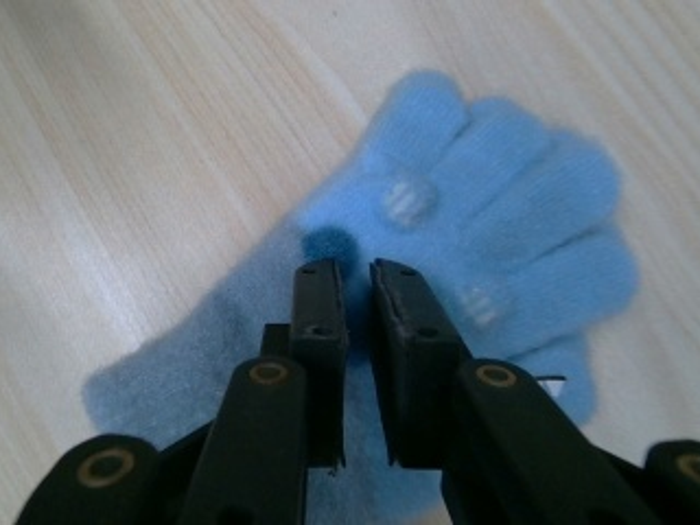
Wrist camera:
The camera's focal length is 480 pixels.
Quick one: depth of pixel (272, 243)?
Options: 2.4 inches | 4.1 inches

4.1 inches

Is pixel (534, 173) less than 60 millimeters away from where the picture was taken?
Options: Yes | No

No

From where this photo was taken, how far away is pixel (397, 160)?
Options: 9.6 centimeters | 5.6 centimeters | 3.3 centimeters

9.6 centimeters

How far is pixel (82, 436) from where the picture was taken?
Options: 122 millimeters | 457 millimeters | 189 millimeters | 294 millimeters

122 millimeters

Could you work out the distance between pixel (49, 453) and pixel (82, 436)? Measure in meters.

0.012 meters

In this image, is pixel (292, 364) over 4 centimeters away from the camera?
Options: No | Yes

Yes

